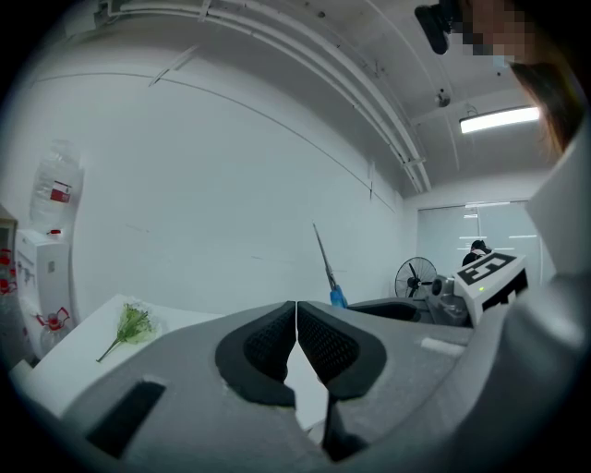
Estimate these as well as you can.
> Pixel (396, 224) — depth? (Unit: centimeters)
211.0 cm from the camera.
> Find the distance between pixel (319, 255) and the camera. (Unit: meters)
I'd say 1.155 m.
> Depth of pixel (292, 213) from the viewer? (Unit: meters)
Approximately 1.029 m.
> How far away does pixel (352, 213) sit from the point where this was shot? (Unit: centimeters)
Approximately 141.6 cm.
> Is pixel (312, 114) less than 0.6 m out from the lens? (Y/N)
N
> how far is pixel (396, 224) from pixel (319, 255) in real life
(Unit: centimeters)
My estimate is 184.5 cm.
